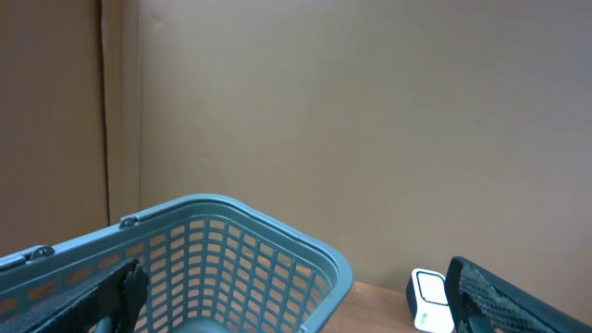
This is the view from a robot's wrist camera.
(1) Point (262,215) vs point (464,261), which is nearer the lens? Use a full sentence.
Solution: Checking point (262,215) against point (464,261), the one with less depth is point (464,261).
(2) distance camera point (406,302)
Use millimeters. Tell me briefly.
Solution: Measured from the camera, point (406,302) is 761 millimeters away.
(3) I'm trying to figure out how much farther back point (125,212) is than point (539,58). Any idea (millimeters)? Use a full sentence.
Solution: The distance from the camera to point (125,212) exceeds that to point (539,58) by 204 millimeters.
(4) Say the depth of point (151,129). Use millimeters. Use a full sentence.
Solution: As far as I can tell, point (151,129) is 786 millimeters from the camera.
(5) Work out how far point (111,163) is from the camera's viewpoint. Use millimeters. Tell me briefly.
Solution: Looking through the camera, point (111,163) is about 721 millimeters away.
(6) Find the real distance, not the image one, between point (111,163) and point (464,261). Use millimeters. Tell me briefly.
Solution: As the crow flies, point (111,163) to point (464,261) is 807 millimeters.
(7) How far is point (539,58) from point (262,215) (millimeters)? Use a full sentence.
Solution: A straight line from point (539,58) to point (262,215) would be 639 millimeters long.
